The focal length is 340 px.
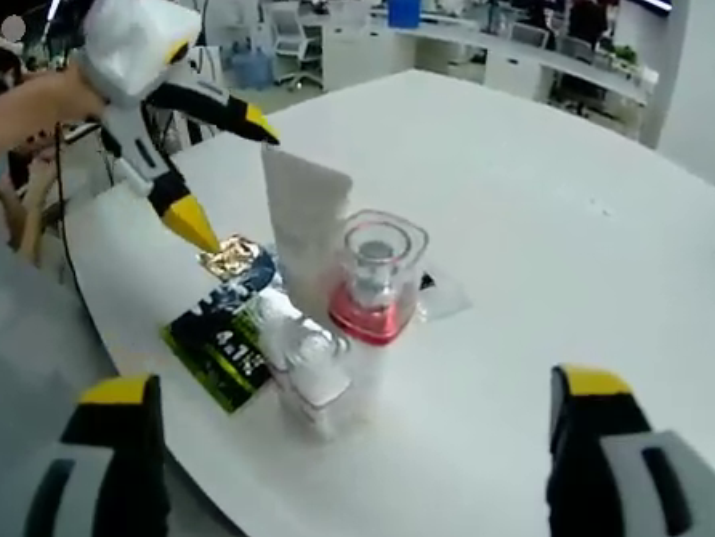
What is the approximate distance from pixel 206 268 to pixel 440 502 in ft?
1.05

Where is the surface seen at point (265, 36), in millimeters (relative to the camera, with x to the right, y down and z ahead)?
(-989, -2424, 2844)

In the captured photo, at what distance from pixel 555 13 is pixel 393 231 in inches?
184.23

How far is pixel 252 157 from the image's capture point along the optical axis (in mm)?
530

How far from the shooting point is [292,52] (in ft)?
9.16

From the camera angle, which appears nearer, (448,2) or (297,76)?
(297,76)

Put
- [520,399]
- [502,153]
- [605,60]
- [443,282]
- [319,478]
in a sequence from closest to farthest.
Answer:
[319,478] < [520,399] < [443,282] < [502,153] < [605,60]

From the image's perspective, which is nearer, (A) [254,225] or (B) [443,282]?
(B) [443,282]

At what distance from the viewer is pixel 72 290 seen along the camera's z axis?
0.32 m

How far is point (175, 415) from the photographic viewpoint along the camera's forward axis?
0.751ft

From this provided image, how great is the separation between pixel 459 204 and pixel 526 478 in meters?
0.35

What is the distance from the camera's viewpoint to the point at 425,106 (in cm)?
72.4

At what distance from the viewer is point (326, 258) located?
0.16 m

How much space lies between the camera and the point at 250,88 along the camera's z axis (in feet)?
10.12

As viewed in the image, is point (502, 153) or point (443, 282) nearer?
point (443, 282)

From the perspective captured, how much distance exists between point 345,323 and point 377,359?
29mm

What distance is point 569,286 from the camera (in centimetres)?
33.1

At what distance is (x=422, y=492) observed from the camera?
19.8cm

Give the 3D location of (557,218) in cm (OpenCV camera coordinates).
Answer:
(28.7, -6.3, 42.0)

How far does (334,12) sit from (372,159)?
275.2 centimetres

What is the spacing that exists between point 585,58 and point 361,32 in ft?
7.25

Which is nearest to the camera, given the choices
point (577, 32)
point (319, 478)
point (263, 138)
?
point (319, 478)

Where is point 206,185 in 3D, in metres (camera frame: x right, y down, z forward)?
(-0.234, -0.123, 0.470)
